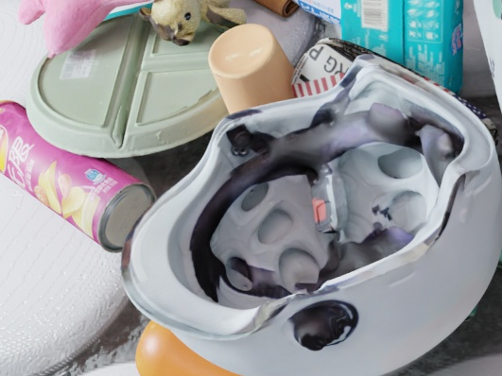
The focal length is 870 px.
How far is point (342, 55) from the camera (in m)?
0.660
